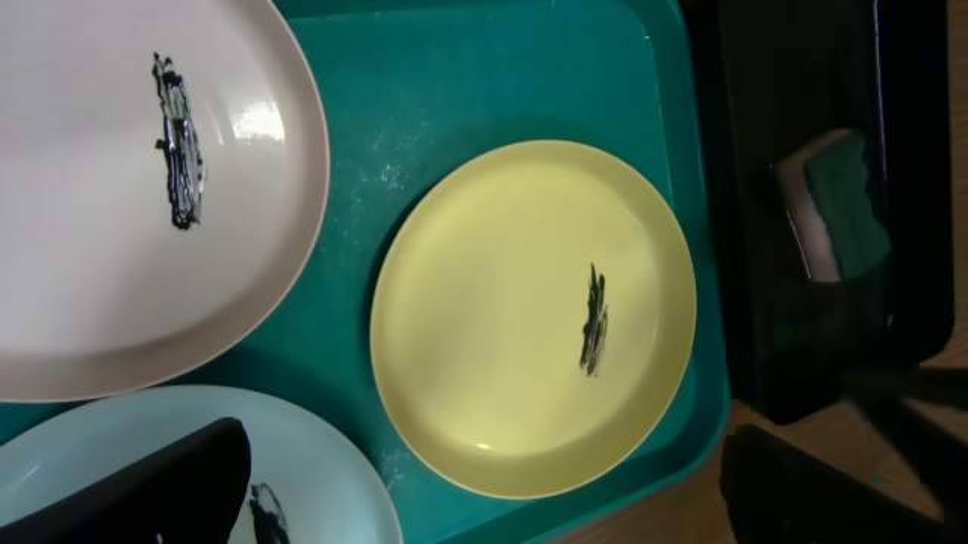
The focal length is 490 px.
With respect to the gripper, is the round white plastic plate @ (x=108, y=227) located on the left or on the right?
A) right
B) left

B)

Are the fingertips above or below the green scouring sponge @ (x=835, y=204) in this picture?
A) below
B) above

A)

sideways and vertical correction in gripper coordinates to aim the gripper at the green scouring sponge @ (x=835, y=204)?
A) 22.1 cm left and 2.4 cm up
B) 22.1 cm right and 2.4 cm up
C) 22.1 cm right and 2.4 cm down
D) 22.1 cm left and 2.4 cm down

C)

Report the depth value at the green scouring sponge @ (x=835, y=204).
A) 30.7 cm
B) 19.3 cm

A)

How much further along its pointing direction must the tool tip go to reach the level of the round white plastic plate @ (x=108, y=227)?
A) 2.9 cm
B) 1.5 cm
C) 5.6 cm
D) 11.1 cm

D)

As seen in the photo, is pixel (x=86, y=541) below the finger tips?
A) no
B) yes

B)

